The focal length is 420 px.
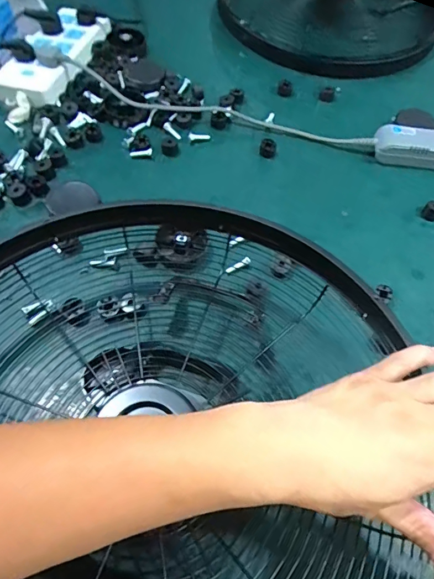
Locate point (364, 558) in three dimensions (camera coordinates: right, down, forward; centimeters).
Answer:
(12.7, 23.1, 36.5)

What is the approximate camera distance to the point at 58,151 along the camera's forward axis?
0.585m

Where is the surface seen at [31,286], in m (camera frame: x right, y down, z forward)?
(-0.189, -0.003, 0.429)

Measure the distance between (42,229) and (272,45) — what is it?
570 mm

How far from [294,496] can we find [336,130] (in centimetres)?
58.2

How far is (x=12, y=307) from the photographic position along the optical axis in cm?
42.3

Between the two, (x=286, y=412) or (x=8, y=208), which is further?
(x=8, y=208)

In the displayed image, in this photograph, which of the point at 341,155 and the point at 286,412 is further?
the point at 341,155

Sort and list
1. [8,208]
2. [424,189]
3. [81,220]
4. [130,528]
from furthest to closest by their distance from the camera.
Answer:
[424,189]
[8,208]
[81,220]
[130,528]

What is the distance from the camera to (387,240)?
56.5 cm

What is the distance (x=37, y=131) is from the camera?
61.6 centimetres

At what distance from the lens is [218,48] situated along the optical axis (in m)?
0.735

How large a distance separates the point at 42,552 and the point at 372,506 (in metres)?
0.201

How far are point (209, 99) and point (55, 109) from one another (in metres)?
0.238

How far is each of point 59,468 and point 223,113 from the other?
57.0cm

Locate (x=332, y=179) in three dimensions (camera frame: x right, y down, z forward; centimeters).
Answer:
(17.1, -16.3, 62.3)

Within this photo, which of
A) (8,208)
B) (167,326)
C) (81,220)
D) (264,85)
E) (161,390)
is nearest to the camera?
(161,390)

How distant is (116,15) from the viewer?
2.423 feet

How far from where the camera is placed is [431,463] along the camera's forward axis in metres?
0.269

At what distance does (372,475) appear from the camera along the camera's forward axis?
263 millimetres

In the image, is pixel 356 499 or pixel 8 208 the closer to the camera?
pixel 356 499

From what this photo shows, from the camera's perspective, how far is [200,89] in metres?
0.680

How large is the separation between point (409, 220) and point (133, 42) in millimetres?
549
